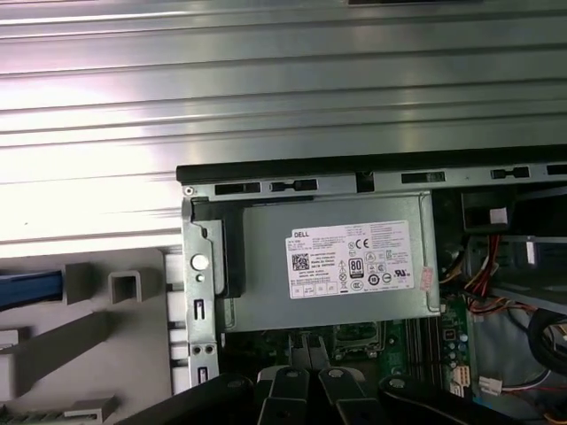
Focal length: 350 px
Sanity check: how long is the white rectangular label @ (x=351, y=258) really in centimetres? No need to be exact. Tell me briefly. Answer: around 8 centimetres
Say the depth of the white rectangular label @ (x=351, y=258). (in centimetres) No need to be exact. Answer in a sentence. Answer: It's 22 centimetres away.
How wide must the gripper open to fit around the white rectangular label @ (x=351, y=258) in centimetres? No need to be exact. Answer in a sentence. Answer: It's about 4 centimetres across.
